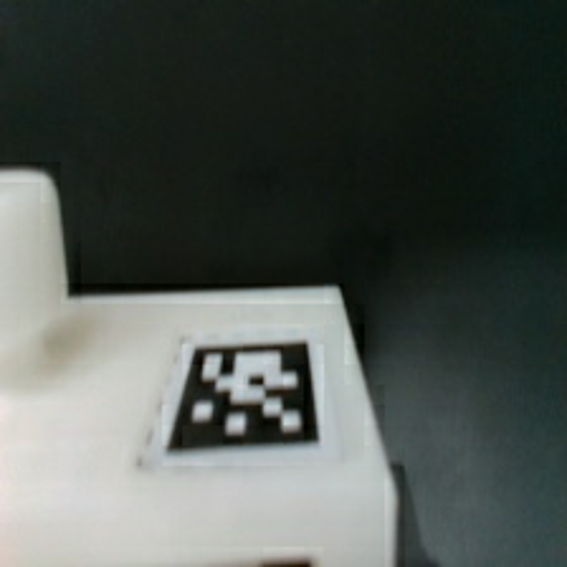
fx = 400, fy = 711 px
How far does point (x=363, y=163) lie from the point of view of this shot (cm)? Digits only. 8.6
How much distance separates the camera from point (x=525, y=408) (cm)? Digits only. 9.6
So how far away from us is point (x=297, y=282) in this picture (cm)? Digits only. 9.0
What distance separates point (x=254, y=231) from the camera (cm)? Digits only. 8.8
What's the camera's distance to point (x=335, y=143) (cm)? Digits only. 8.5
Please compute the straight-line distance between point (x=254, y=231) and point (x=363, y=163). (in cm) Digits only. 2.5
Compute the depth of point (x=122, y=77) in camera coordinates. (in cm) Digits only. 8.3
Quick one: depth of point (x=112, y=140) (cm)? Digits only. 8.5
